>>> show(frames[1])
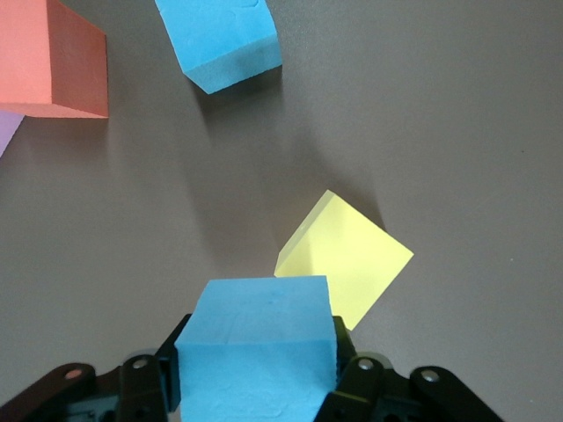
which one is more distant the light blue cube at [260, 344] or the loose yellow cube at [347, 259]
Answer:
the loose yellow cube
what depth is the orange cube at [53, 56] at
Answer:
20.0 cm
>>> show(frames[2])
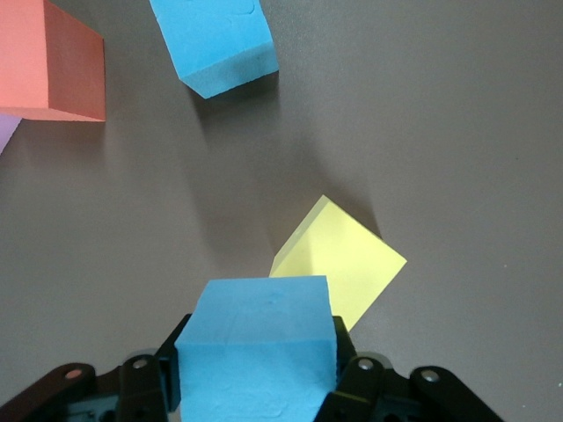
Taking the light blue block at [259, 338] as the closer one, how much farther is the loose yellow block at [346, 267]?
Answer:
8.5 cm
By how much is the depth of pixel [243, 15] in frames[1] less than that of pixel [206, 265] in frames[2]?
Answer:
8.2 cm
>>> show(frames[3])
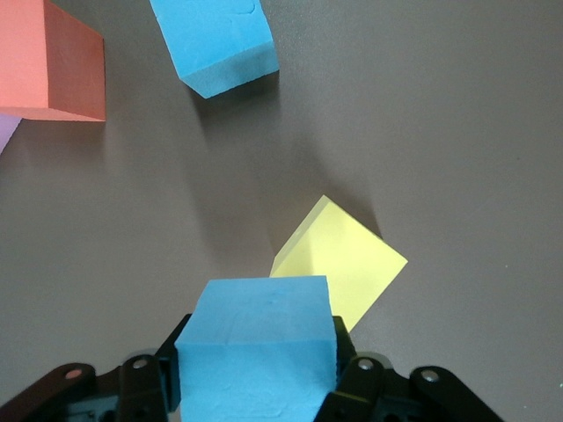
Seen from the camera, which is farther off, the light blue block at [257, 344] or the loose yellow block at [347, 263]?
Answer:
the loose yellow block
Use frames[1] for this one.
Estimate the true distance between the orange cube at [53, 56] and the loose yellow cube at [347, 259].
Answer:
21.3 cm
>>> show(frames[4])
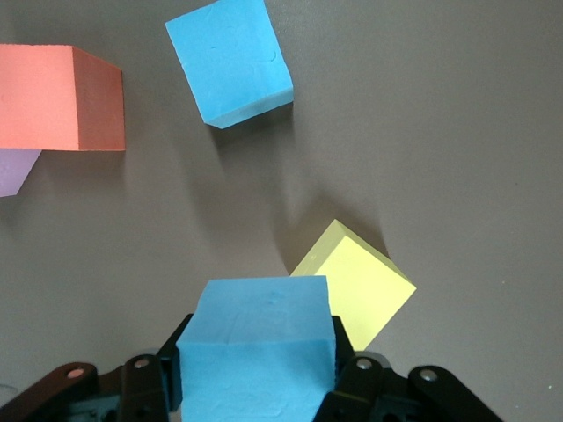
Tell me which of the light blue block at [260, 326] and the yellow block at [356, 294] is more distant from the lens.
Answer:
the yellow block
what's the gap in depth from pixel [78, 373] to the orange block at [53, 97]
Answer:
9.9 cm
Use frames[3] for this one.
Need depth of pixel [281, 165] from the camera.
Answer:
26.0 cm
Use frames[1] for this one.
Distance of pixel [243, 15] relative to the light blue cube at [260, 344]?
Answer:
17.4 cm
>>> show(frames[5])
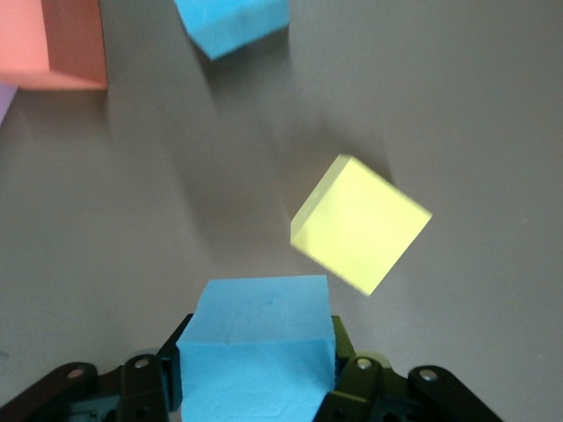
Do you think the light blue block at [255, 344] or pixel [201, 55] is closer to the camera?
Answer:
the light blue block at [255, 344]
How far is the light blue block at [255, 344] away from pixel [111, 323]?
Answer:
22.0 cm
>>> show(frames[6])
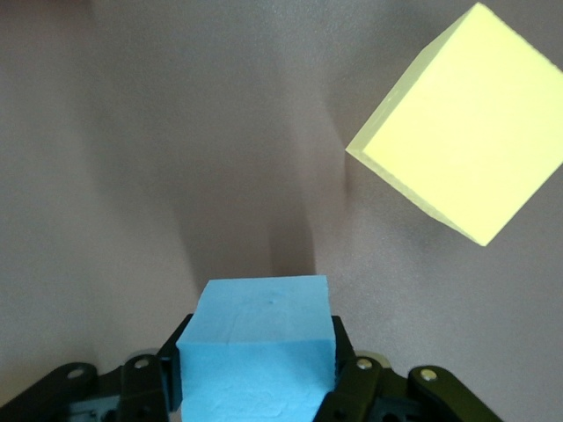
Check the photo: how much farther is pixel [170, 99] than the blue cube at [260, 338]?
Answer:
6.1 cm
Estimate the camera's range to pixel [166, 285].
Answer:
20.7 cm
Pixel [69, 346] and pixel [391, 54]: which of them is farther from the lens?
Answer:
pixel [69, 346]
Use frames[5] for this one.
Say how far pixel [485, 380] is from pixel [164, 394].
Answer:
30.1 cm
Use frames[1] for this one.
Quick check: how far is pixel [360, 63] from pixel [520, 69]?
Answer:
11.5 cm
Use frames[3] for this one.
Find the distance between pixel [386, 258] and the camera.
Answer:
20.6 cm
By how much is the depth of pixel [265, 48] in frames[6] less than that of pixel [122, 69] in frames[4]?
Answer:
8.4 cm
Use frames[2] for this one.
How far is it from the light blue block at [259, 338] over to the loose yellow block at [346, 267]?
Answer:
9.8 cm
